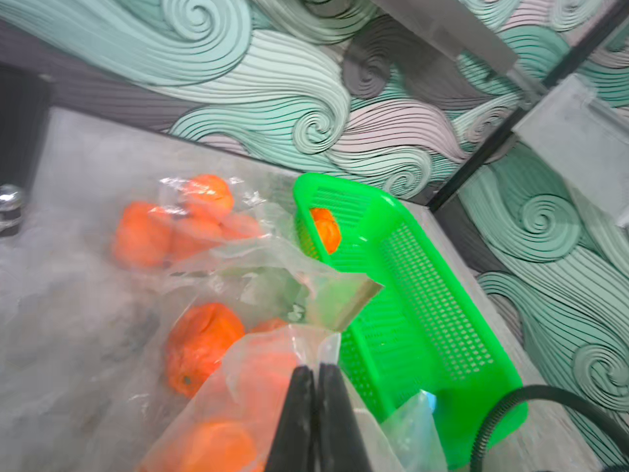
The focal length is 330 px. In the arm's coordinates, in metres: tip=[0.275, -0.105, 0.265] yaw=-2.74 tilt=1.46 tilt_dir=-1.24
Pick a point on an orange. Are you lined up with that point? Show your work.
Orange: at (206, 332)
Going straight down, the gripper lands at: (314, 376)
Error right in the image ≈ 0.002 m
Error up in the image ≈ 0.125 m
Image right, in the arm's axes = (cos(yaw), sin(yaw)) = (cos(-2.74), sin(-2.74)) = (-0.920, -0.391)
Image up, in the arm's axes = (-sin(yaw), cos(yaw)) = (0.391, -0.920)
Move = error right × image right + error up × image up = 0.002 × (-0.920, -0.391) + 0.125 × (0.391, -0.920) = (0.047, -0.116) m
Goal = tip + move = (0.275, -0.105) + (0.047, -0.116) = (0.322, -0.221) m
Length of the move = √(0.047² + (-0.116)²) = 0.125 m
Lined up (within 0.02 m)? 0.125 ≥ 0.02, so no
